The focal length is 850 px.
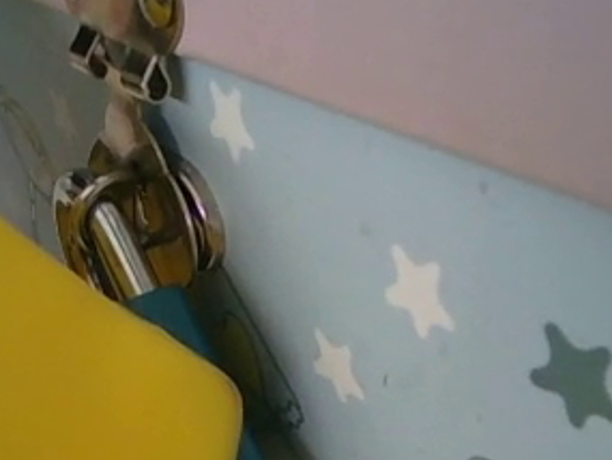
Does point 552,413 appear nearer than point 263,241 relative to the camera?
Yes

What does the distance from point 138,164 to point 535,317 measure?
0.153ft

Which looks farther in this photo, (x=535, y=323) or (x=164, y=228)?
(x=164, y=228)

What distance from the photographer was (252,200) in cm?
7.5

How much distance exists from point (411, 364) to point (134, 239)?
0.035 m

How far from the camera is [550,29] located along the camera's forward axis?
4.6 cm

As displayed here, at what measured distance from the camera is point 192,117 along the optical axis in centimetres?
7.8

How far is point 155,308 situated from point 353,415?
2.3 centimetres

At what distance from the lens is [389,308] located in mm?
65

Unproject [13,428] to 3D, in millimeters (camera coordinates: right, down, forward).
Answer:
(-21, 15, 60)

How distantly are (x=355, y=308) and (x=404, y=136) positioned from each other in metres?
0.018

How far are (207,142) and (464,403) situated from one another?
33 mm

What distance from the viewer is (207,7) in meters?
0.066

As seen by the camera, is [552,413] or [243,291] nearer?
[552,413]

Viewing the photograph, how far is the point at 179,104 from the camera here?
0.258 ft

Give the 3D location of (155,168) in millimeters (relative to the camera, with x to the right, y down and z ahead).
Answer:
(-15, -6, 84)

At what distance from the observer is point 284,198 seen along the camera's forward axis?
2.78 inches

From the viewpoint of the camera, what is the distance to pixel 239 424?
3.24 inches

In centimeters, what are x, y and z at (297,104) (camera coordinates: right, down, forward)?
(-0.1, -0.9, 6.5)

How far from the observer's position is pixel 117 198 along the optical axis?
0.282 feet

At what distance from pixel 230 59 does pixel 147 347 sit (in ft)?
0.080
